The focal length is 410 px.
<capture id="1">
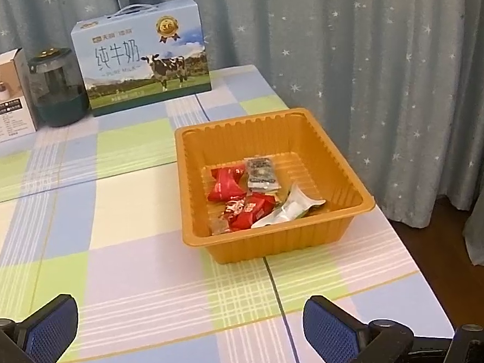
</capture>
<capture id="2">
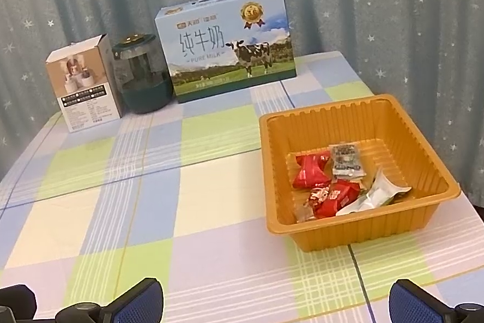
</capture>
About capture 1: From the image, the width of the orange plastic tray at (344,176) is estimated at 21.6 centimeters.
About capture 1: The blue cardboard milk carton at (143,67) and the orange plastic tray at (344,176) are 53.7 centimeters apart.
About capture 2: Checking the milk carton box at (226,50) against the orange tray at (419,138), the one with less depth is the orange tray.
